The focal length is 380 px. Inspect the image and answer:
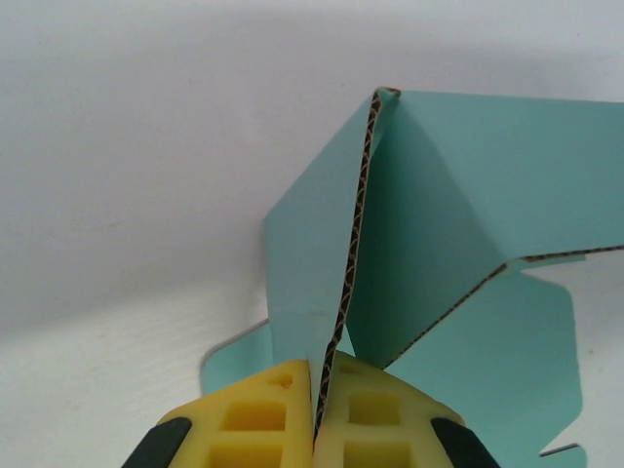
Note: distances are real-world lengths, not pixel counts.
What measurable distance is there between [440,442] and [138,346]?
0.398 feet

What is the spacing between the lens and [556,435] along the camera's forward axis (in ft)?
0.71

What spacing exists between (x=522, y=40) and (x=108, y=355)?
269 mm

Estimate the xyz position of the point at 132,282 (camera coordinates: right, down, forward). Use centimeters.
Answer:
(-6.7, 1.8, 14.4)

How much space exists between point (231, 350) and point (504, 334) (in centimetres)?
14.5

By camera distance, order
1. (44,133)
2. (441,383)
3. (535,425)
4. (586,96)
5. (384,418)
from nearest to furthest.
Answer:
1. (384,418)
2. (44,133)
3. (441,383)
4. (535,425)
5. (586,96)

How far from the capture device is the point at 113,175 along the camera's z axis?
14.4cm

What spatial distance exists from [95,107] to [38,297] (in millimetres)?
72

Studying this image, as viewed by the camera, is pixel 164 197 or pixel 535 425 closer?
pixel 164 197

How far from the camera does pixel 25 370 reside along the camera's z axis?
13.1 cm

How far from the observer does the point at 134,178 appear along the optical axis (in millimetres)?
147

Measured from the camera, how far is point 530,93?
0.736ft

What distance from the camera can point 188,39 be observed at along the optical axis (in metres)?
0.16

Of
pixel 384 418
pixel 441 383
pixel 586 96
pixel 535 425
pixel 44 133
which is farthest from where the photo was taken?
pixel 586 96

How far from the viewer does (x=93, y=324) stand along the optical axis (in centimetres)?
13.9

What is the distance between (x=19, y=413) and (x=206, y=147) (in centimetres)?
11.6

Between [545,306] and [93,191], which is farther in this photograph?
[545,306]

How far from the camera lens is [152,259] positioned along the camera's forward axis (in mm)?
147

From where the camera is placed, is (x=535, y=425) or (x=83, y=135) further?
(x=535, y=425)

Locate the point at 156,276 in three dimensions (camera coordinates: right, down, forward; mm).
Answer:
(-59, 16, 148)

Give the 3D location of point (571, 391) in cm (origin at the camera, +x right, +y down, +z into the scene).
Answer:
(15.5, 9.2, 22.2)

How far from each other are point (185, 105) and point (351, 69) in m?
0.08

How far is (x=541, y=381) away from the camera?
0.21m
